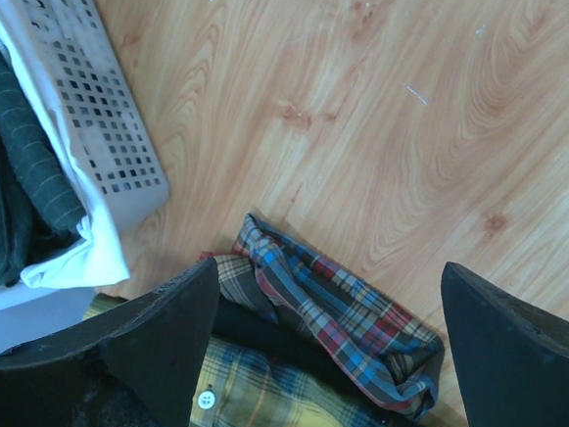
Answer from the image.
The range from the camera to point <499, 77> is 251 mm.
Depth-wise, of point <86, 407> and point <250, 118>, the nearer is point <86, 407>.
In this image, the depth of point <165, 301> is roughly 105 mm.
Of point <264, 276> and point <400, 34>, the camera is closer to point <400, 34>.
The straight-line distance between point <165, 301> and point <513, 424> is 84 mm.
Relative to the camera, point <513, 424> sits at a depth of 85 mm.
